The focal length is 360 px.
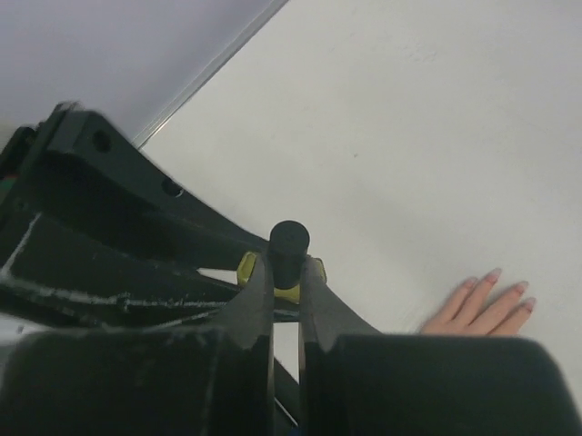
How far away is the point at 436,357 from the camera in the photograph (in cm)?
3.3

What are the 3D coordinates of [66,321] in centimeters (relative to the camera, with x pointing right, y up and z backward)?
(-8.7, -3.8, -13.6)

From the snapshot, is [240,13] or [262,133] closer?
[262,133]

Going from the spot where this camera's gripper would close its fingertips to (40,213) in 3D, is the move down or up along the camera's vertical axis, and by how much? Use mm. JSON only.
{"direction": "up", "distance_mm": 20}

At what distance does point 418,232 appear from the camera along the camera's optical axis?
1.476ft

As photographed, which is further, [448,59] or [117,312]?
[448,59]

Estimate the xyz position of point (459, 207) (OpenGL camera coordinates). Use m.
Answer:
(0.212, 0.019, -0.447)

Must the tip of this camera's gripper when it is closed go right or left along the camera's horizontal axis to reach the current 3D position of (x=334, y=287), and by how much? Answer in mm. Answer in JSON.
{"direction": "right", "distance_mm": 55}

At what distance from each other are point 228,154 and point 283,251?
44.8cm

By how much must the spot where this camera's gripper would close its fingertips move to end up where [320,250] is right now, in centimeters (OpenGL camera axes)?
(3.9, -1.9, -32.3)

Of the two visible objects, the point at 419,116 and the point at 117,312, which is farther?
the point at 419,116

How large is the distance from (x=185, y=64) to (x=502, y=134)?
0.517m

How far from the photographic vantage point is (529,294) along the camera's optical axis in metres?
0.400

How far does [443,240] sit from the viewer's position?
0.440 metres

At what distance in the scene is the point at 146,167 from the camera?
14.2 cm

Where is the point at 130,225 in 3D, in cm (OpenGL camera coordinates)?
(-6.6, -0.1, -14.4)

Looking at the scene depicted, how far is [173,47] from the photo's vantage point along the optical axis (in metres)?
0.587

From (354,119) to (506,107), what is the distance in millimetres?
202

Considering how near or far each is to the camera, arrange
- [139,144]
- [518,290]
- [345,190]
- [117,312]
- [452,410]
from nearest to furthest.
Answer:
[452,410]
[117,312]
[518,290]
[345,190]
[139,144]

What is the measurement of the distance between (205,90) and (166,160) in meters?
0.138

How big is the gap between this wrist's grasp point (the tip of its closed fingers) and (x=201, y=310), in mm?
42

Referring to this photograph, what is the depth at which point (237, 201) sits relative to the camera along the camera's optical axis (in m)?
0.523

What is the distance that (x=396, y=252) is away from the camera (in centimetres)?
44.9

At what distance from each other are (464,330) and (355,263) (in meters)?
0.144

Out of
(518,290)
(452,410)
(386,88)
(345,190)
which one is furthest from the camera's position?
(386,88)

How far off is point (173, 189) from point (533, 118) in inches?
19.41

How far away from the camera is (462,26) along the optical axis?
1.712ft
